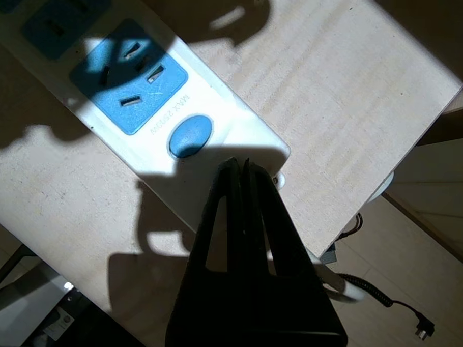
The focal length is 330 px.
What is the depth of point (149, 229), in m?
0.170
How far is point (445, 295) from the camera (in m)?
0.973
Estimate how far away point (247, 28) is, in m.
0.174
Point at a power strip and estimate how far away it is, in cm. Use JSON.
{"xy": [169, 112], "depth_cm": 14.2}
